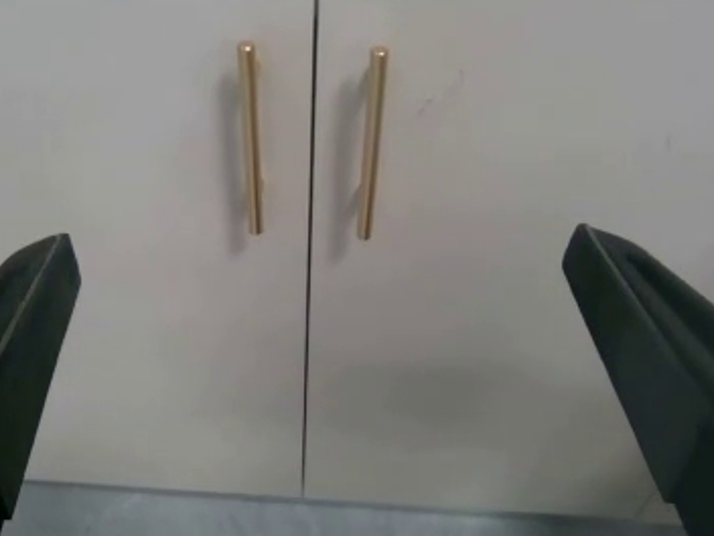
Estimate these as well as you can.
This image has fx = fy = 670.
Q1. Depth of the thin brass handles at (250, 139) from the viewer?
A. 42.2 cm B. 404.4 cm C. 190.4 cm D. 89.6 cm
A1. A

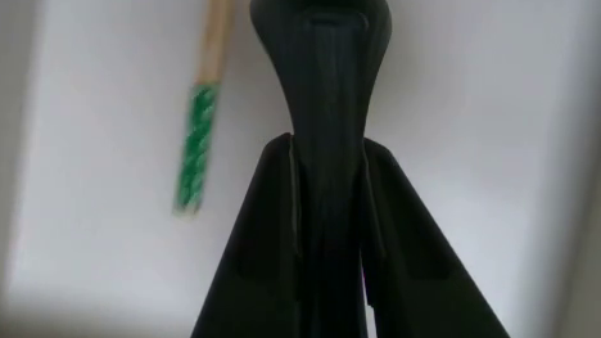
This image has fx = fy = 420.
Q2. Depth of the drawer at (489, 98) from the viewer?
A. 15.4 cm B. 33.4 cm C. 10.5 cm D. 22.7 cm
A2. D

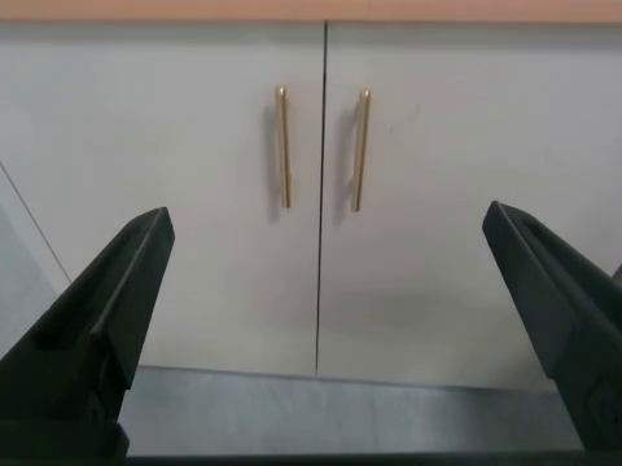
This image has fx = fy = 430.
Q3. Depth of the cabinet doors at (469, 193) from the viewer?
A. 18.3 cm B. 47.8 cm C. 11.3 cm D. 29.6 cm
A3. B

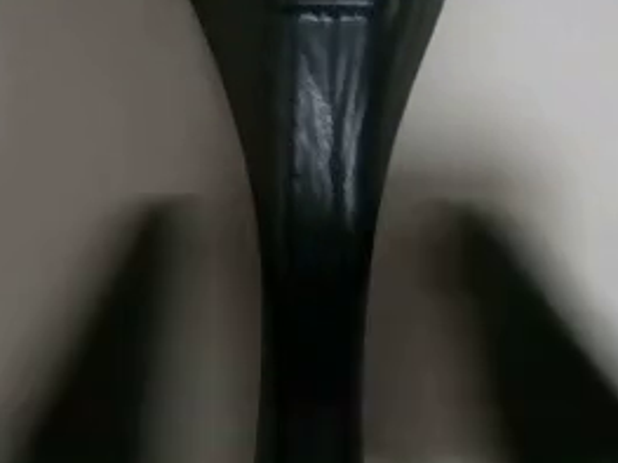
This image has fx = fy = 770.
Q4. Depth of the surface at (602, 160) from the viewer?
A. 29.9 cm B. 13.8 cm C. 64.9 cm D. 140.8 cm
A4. B

